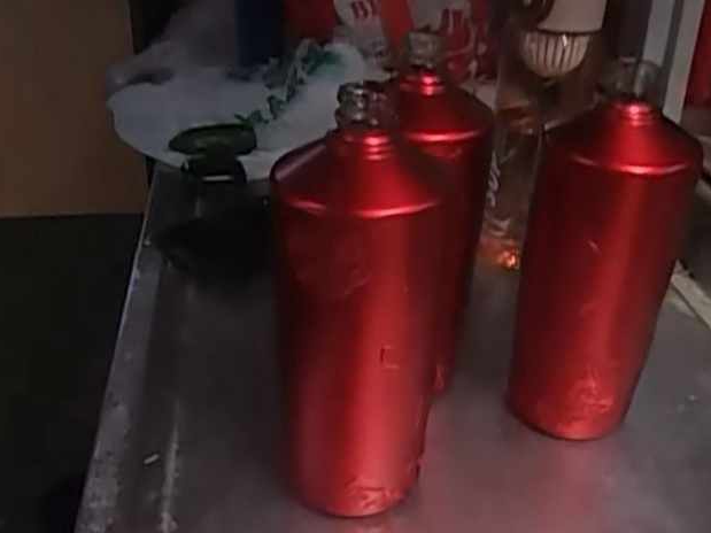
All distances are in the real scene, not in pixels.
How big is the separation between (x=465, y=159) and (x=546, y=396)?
154 millimetres

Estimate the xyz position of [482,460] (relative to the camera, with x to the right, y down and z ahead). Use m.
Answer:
(0.077, 0.117, 0.485)

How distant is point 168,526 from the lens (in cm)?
41.8

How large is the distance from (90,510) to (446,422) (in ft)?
0.707

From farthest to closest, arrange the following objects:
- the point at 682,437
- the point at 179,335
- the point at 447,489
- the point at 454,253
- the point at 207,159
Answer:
1. the point at 207,159
2. the point at 179,335
3. the point at 682,437
4. the point at 447,489
5. the point at 454,253

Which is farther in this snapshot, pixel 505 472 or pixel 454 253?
pixel 505 472

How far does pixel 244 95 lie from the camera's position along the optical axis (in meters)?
1.032

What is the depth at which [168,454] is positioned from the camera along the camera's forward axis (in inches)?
18.31

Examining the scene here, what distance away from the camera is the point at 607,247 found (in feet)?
1.373

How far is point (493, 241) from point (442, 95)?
294 millimetres

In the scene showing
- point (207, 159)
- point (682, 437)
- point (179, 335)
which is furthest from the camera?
point (207, 159)

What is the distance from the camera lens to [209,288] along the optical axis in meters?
0.662

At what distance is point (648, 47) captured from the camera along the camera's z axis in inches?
24.71

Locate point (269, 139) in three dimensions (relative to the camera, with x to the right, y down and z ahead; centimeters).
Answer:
(-10.1, -15.0, 96.0)

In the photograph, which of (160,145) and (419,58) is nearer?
(419,58)

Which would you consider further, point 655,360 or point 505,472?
point 655,360

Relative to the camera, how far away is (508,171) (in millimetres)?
766

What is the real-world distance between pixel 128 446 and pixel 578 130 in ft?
1.035

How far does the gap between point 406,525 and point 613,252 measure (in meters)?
0.184

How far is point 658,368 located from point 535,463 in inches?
5.18

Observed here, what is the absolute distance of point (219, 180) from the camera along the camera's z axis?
2.650 ft

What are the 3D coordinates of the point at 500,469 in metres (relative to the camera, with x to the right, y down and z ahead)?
(0.086, 0.121, 0.477)

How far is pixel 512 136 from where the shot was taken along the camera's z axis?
2.373 ft
